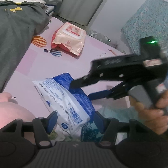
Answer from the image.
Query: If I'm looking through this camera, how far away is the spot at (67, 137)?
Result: approx. 18.1 cm
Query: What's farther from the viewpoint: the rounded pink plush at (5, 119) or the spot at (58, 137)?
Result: the spot at (58, 137)
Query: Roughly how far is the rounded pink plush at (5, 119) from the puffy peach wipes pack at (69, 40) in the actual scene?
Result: approx. 29.9 cm
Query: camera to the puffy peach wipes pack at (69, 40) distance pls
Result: approx. 32.0 cm
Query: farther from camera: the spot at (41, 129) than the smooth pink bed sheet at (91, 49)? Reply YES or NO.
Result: NO
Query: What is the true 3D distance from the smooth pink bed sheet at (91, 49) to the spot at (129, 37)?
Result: approx. 145.2 cm
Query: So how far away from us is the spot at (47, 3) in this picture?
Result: approx. 117.7 cm
